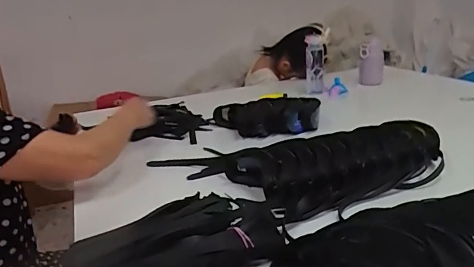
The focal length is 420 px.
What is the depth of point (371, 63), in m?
1.241
